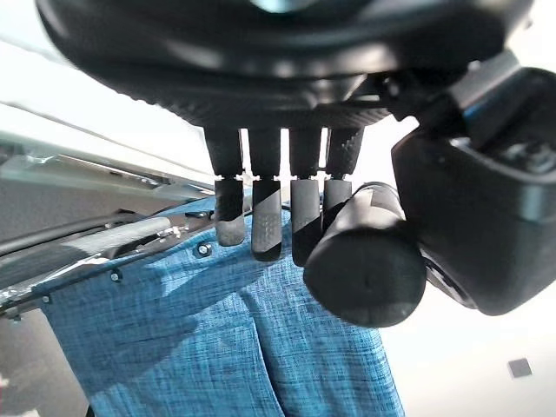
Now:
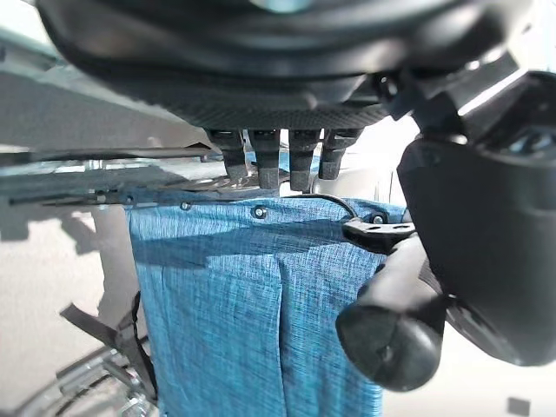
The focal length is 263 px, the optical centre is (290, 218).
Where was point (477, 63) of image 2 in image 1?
on the gripper
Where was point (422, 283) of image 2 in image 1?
[384, 201]
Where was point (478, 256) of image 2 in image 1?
on the gripper
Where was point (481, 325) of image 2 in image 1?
on the gripper
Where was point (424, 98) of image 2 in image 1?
on the gripper
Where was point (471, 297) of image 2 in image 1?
on the gripper
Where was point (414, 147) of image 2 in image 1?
on the gripper
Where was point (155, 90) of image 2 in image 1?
on the gripper
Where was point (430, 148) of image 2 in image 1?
on the gripper
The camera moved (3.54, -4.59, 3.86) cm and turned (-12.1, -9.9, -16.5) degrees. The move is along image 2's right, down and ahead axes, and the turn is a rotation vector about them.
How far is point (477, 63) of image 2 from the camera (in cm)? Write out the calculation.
Same point in image 1: it moves with the camera, so can't triangulate
Depth: about 5.2 cm
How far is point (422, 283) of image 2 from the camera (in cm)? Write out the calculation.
Same point in image 1: (384, 201)
Lens distortion: small
Corrected for the turn = (384, 201) rotated by (12.1, 9.9, 16.5) degrees = (452, 178)
Shift in y = 178 - 283 = -105 px
Pixels from centre = 178 - 218 = -40 px
Depth = (focal length * move down - pixels from centre * move ahead) / shift = (263 * (-4.59) - (-40) * 3.86) / (-105) = (-1207.17 - (-154.4)) / (-105) = -1052.77 / (-105) = 10.0 cm
